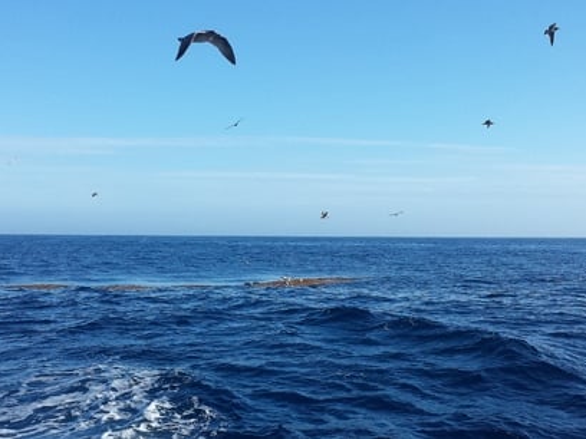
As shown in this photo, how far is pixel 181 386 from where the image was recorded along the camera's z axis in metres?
17.9

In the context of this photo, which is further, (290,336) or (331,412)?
(290,336)

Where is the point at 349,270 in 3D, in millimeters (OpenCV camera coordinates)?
(6888, 6200, 69330)

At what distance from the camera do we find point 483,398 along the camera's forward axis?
1667 cm

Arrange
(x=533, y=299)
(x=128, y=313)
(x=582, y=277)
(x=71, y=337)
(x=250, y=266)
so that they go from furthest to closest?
(x=250, y=266)
(x=582, y=277)
(x=533, y=299)
(x=128, y=313)
(x=71, y=337)

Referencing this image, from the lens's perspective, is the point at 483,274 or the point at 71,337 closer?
the point at 71,337

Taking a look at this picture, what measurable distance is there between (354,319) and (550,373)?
1235 centimetres

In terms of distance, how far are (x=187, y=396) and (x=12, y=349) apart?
10503 mm

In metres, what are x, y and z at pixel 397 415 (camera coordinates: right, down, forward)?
(2.79, 5.25, 15.28)

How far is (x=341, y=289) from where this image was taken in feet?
153

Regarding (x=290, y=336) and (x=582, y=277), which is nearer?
(x=290, y=336)

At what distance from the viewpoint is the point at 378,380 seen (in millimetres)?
18507

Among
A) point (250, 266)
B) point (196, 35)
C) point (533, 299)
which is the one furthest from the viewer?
point (250, 266)

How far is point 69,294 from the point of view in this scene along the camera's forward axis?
138 feet

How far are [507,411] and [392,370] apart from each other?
4.93 meters

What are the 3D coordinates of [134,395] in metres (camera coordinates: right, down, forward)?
(-4.74, 5.26, 17.03)

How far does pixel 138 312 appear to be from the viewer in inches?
1331

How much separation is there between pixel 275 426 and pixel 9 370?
10779 millimetres

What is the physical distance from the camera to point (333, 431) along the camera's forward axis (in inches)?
558

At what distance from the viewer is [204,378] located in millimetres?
18976

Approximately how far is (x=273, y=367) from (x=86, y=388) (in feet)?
20.6

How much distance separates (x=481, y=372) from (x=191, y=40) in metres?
14.7

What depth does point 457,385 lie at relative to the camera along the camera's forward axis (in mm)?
18060
